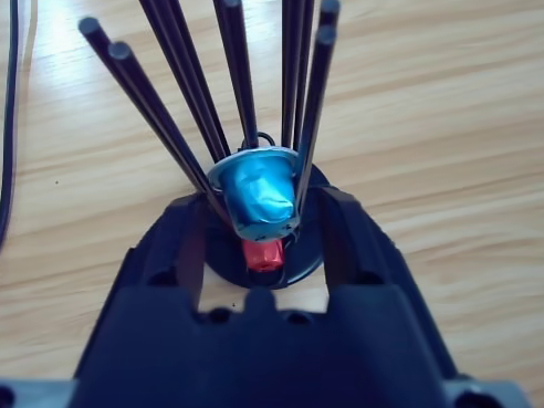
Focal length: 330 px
**How much distance lies between the spot at pixel (458, 225) and the red capsule at pixel (261, 253), point to point? Answer in millimeters. Roughly is fine. Use a full sentence.**
The estimated distance from the red capsule at pixel (261, 253) to the spot at pixel (458, 225) is 153 mm.

**How much distance lies between the spot at pixel (91, 104) and the spot at pixel (531, 236), point to point? Answer in millimeters. Roughly is fine. Use a full sentence.**
The estimated distance from the spot at pixel (531, 236) to the spot at pixel (91, 104) is 369 mm.

**How much distance lies between the spot at pixel (450, 197) and the spot at pixel (23, 169), point to point? Answer in millimeters. Roughly is fine. Use a full sentence.**
The estimated distance from the spot at pixel (23, 169) to the spot at pixel (450, 197) is 346 mm.

